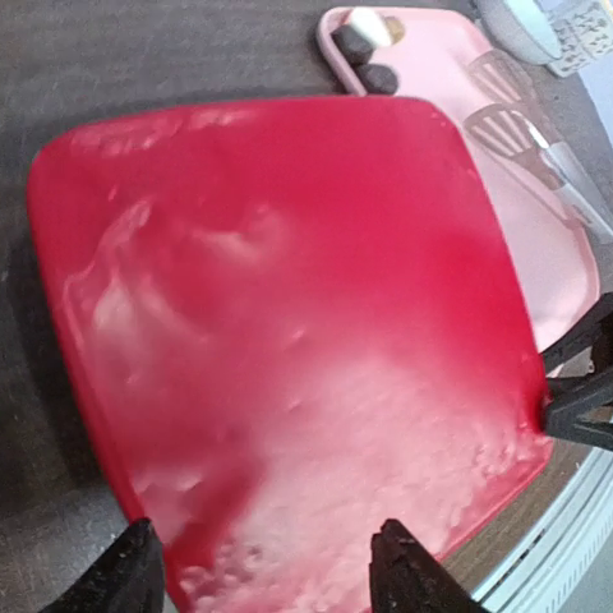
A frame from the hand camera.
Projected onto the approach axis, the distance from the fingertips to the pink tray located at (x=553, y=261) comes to 9.8 inches.
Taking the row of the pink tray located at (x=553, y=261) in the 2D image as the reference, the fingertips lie below it.
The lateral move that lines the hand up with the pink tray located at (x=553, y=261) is 9.9 inches right.
